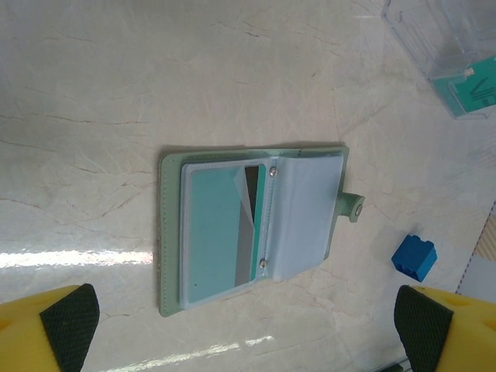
> To end up at the blue block at pixel (415, 257), should the teal card at pixel (211, 232) be nudged left or right?
right
> Is the card holder at pixel (167, 232) located at a straight-line distance greater than 20 centimeters from the gripper's fingertips? Reply YES or NO.
NO
> What depth direction, closer to the camera or farther from it, takes the blue block at pixel (415, 257) to the teal card at pixel (211, 232)?
closer
